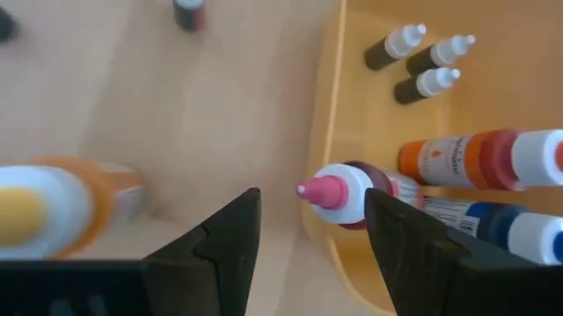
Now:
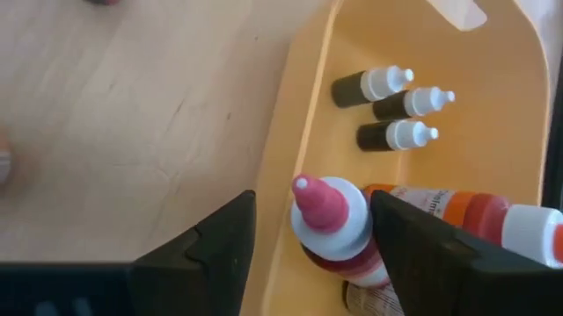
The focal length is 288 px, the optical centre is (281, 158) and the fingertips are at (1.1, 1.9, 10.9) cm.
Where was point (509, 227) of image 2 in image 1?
[517, 155]
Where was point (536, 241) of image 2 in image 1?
[537, 156]
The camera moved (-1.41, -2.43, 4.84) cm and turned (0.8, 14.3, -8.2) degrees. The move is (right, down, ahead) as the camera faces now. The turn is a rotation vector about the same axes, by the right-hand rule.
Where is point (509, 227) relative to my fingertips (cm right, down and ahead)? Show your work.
In image 1: (517, 155)
Lens distortion: small
Without the rotation = (517, 155) rotated by (-0.8, -14.3, 8.2) degrees = (414, 183)
Shift in x = 414 - 509 = -95 px
Pixels from centre = 414 - 281 = 133 px
Depth = (focal length * move right - pixels from centre * move ahead) / shift = (288 * (-1.41) - 133 * 4.84) / (-95) = (-406.08 - 643.72) / (-95) = -1049.8 / (-95) = 11.1 cm
Right of the camera = (x - centre x) * depth / focal length = (509 - 281) * 11.1 / 288 = 8.8 cm
Down from the camera = (y - centre y) * depth / focal length = (227 - 158) * 11.1 / 288 = 2.7 cm
From the fingertips = (right, down, depth) - fingertips = (8.8, 2.7, 11.1) - (1.1, 1.9, 10.9) = (7.7, 0.8, 0.2) cm
Between the fingers? no
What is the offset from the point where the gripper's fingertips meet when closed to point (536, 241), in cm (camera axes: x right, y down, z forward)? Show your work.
In image 1: (537, 156)
Lens distortion: small
Without the rotation = (537, 156) rotated by (-0.8, -14.3, 8.2) degrees = (428, 186)
Shift in x = 428 - 536 = -108 px
Pixels from centre = 428 - 281 = 147 px
Depth = (focal length * move right - pixels from centre * move ahead) / shift = (288 * (-1.41) - 147 * 4.84) / (-108) = (-406.08 - 711.48) / (-108) = -1117.56 / (-108) = 10.3 cm
Right of the camera = (x - centre x) * depth / focal length = (536 - 281) * 10.3 / 288 = 9.1 cm
Down from the camera = (y - centre y) * depth / focal length = (241 - 158) * 10.3 / 288 = 3.0 cm
From the fingertips = (right, down, depth) - fingertips = (9.1, 3.0, 10.3) - (1.1, 1.9, 10.9) = (8.0, 1.1, -0.6) cm
Between the fingers? no
